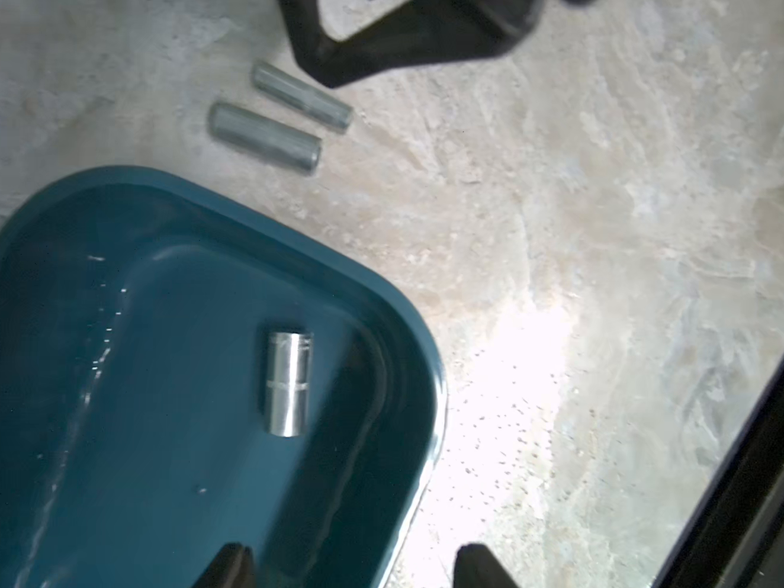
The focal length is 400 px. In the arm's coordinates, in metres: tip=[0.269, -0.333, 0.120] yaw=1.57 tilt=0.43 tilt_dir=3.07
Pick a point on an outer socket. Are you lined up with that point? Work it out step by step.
Outer socket: at (284, 145)
Spot straight below the gripper: (348, 435)
Error right in the picture ≈ -0.030 m
Error up in the picture ≈ 0.132 m
Picture right, in the arm's axes = (cos(yaw), sin(yaw)) = (cos(1.57), sin(1.57)) = (0.001, 1.000)
Picture up, in the arm's axes = (-sin(yaw), cos(yaw)) = (-1.000, 0.001)
Move = error right * picture right + error up * picture up = -0.030 * (0.001, 1.000) + 0.132 * (-1.000, 0.001) = (-0.132, -0.030) m
Target = tip + move = (0.269, -0.333) + (-0.132, -0.030) = (0.137, -0.363) m
Distance to move = sqrt((-0.132)^2 + (-0.030)^2) = 0.135 m
Lined up (within 0.02 m)? 0.135 >= 0.02, so no
